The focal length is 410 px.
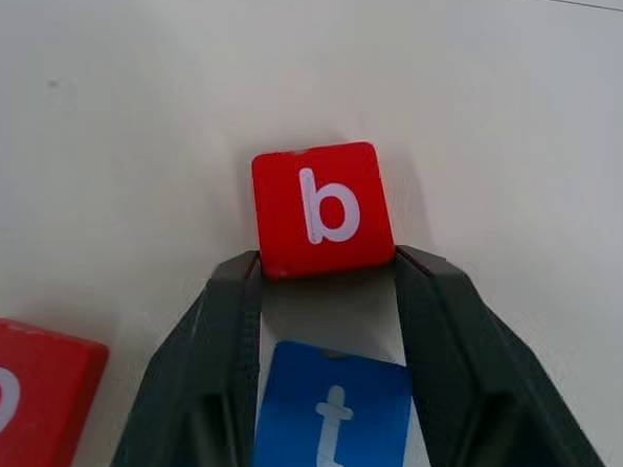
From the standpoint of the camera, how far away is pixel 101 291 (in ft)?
0.330

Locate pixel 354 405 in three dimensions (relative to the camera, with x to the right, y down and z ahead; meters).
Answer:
(0.009, 0.037, 0.088)

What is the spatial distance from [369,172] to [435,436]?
0.058 m

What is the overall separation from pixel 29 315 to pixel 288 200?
0.067 metres

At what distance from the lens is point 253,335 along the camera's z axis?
2.96 inches

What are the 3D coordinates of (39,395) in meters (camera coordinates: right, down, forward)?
(-0.054, 0.032, 0.080)

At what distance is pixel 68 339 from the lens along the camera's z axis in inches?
3.34

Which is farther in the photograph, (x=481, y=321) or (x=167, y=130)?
(x=167, y=130)

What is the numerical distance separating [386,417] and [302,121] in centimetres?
8.0

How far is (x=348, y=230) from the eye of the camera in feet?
0.317

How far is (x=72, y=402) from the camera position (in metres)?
0.081

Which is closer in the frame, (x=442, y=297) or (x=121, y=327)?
(x=442, y=297)

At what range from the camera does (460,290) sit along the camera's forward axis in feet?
0.239

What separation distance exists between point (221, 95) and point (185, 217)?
0.124ft

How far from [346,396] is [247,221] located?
0.050 meters

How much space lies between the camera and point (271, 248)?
3.74 inches

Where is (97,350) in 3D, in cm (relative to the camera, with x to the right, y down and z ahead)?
(-4.6, 2.5, 8.9)

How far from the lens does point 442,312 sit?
69mm

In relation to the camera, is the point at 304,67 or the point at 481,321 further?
the point at 304,67

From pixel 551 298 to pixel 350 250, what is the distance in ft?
0.186

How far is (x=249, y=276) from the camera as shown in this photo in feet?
0.256
